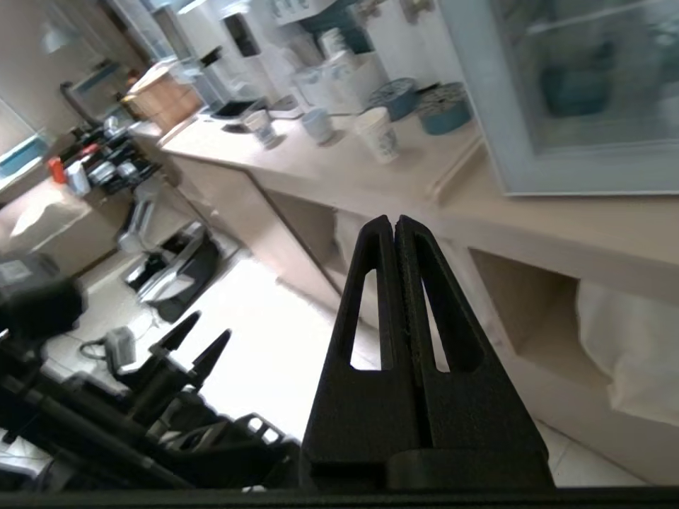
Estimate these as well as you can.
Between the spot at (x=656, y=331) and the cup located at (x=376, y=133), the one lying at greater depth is the cup located at (x=376, y=133).
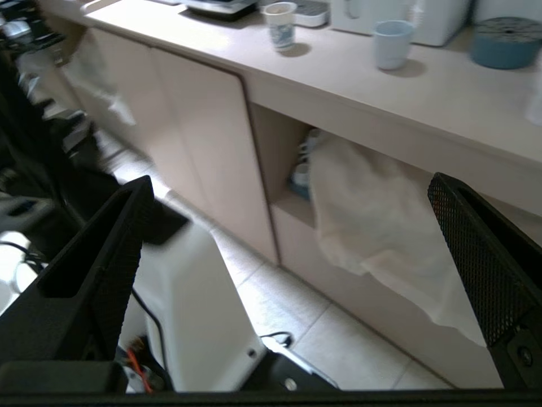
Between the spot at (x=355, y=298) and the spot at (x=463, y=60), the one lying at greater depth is the spot at (x=355, y=298).
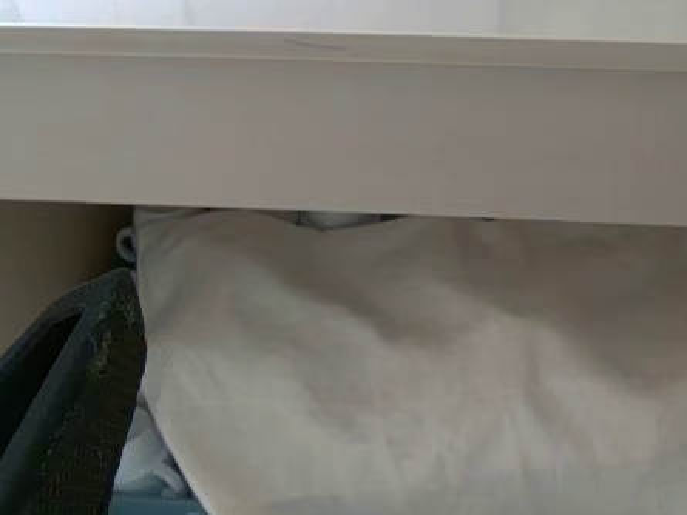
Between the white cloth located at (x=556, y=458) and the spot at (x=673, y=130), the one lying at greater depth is the white cloth located at (x=556, y=458).
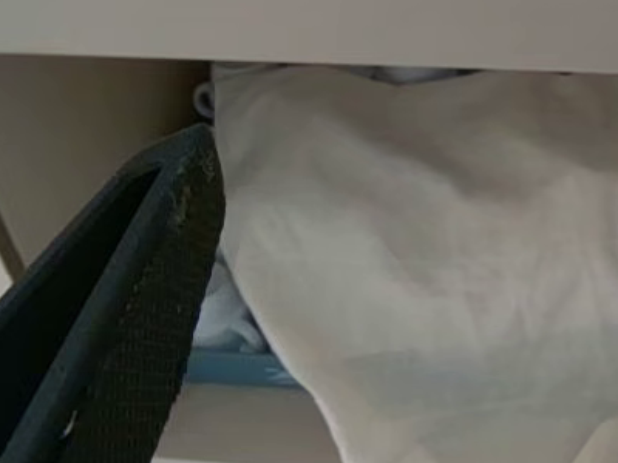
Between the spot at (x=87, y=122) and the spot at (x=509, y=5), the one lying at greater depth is the spot at (x=87, y=122).
